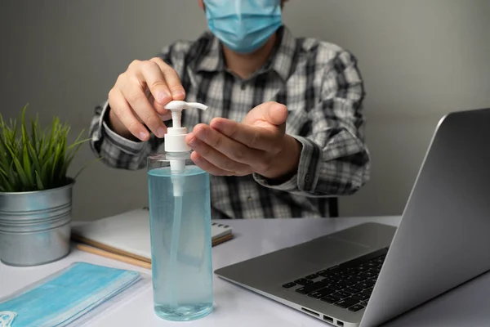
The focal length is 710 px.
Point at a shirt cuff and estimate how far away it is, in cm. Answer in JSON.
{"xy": [303, 171], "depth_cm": 88.5}
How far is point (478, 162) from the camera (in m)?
0.627
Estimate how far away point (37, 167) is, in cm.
82.3
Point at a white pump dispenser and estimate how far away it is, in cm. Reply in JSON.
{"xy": [178, 140], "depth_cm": 66.2}
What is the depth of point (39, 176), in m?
0.819
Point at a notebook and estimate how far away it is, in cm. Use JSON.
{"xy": [131, 235], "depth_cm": 89.2}
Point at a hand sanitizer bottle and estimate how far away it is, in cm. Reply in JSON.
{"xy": [180, 226], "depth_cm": 67.8}
